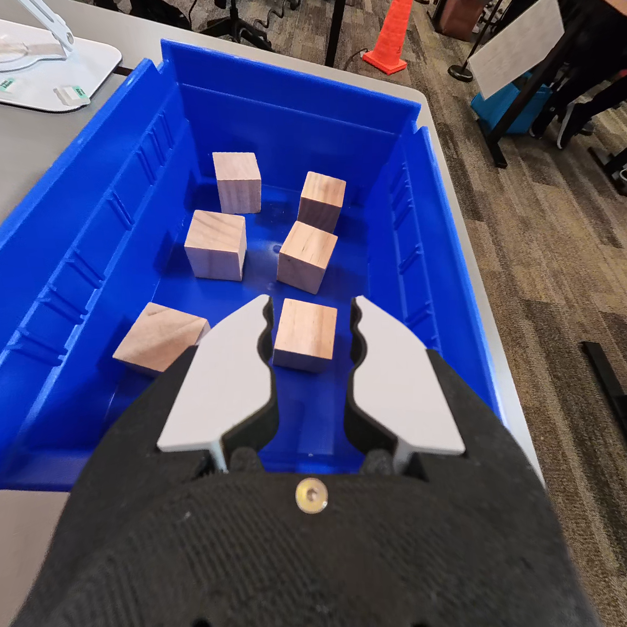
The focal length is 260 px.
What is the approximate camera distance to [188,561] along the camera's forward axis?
42 mm

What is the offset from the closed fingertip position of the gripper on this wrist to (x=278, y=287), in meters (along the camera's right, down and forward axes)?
(-0.031, -0.017, 0.090)

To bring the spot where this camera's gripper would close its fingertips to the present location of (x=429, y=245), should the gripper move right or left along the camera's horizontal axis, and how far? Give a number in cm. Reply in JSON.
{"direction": "right", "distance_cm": 7.7}

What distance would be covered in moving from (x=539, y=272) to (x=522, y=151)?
4.076 feet

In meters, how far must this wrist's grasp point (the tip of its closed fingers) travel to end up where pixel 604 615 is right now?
1.357

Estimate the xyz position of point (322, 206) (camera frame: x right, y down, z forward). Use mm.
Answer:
(9, -99, 243)

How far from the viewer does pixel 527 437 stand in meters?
0.213

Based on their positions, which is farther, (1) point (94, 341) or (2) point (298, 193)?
(2) point (298, 193)

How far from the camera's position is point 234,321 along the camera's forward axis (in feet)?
0.349

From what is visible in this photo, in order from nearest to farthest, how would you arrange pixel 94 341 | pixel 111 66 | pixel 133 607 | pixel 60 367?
pixel 133 607 → pixel 60 367 → pixel 94 341 → pixel 111 66

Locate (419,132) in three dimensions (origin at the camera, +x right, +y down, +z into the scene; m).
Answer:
(0.085, -0.145, 0.211)

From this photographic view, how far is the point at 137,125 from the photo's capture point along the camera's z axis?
17.6cm

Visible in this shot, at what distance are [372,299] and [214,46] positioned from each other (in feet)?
1.628

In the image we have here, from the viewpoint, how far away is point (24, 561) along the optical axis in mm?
135

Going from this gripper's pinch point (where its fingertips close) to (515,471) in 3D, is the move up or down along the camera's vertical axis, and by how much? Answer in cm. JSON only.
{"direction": "down", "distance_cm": 4.2}

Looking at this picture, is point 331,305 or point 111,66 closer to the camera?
point 331,305

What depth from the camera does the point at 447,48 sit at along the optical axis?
2.744 m

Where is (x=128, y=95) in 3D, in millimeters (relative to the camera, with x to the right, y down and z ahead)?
(-116, -137, 166)

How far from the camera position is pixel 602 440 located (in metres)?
1.010

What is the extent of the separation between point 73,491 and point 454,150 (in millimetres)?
2336

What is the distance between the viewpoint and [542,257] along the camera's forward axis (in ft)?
4.775

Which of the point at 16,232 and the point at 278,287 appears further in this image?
the point at 278,287

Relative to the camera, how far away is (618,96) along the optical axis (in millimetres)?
1839

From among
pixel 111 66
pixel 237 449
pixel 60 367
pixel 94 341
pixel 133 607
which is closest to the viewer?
pixel 133 607

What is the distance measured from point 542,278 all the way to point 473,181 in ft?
2.433

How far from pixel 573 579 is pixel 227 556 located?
58mm

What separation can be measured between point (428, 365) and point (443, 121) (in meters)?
2.570
